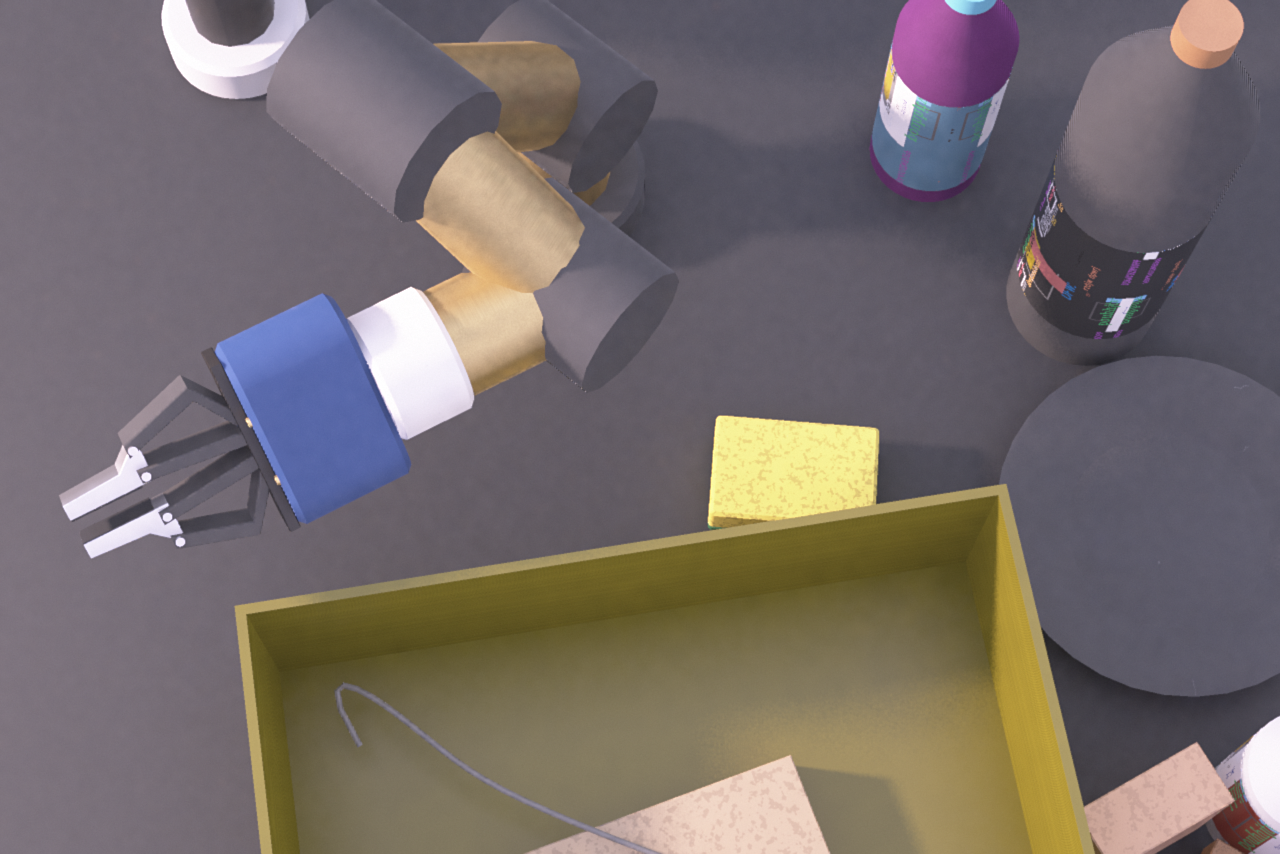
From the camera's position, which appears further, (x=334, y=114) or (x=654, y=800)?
(x=654, y=800)

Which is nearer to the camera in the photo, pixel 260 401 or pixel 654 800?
pixel 260 401

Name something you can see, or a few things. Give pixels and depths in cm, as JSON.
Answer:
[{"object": "box", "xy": [1158, 805], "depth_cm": 112.7}, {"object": "bottle", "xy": [1134, 185], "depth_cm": 109.1}]

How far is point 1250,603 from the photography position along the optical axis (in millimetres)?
1243

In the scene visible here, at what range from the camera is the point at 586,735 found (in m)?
1.216

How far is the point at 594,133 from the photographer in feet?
3.873

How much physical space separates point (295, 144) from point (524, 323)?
1.064 ft

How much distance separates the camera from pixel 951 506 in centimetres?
114.8

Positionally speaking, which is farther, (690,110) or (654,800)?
(690,110)

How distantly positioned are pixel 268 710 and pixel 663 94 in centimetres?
45.9

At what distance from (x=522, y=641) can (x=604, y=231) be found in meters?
0.260

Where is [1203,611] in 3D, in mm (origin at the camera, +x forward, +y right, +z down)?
(1242, 316, 104)

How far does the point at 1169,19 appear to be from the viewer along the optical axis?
4.533 ft

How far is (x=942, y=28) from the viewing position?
46.77 inches

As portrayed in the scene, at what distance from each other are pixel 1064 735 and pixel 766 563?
187mm

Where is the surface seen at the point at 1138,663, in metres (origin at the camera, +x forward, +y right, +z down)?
(1.220, 0.275, 0.130)

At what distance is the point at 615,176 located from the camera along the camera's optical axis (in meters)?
1.301

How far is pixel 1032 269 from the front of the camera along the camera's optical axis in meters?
1.243
